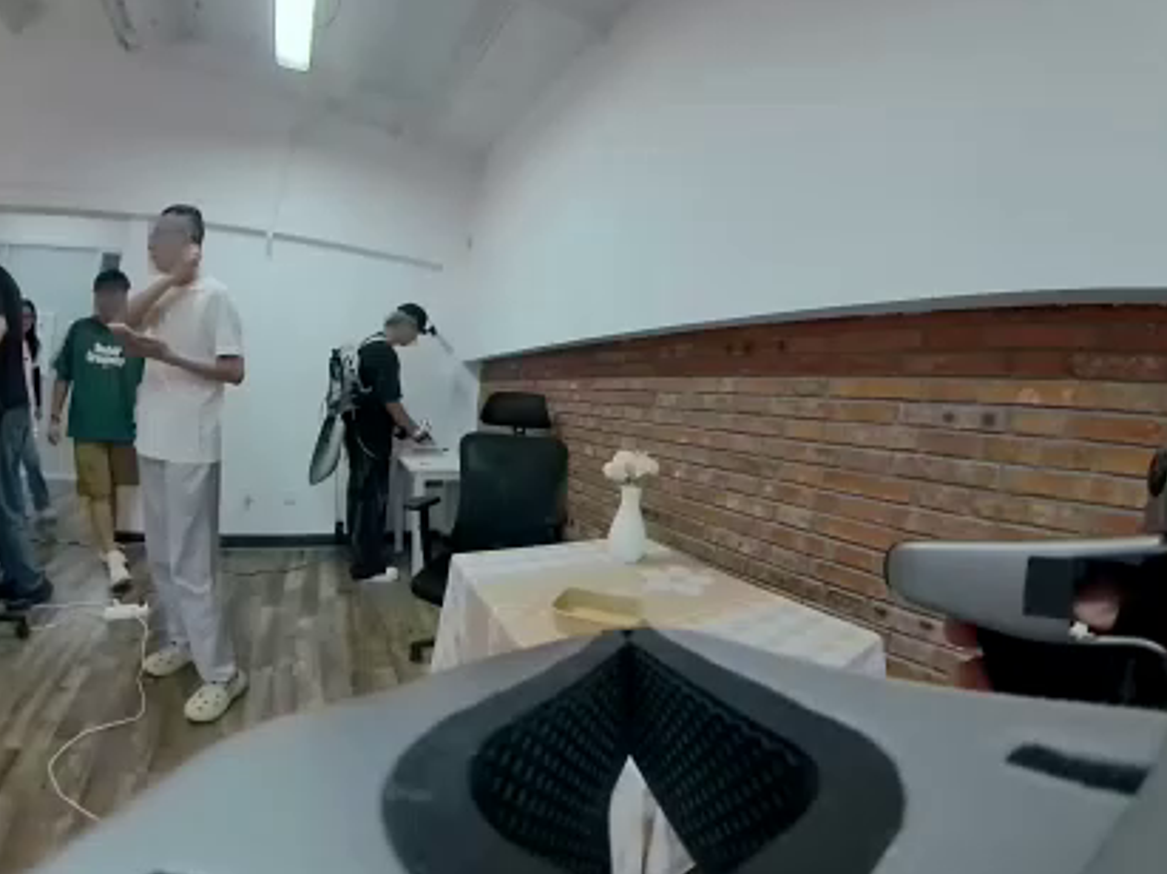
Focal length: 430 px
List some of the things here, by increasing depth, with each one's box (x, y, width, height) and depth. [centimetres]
- yellow tray: [551, 587, 94, 49]; 79.8 cm
- white vase: [608, 485, 39, 80]; 110.9 cm
- black office chair: [406, 392, 162, 269]; 192.7 cm
- white desk: [392, 448, 68, 125]; 222.0 cm

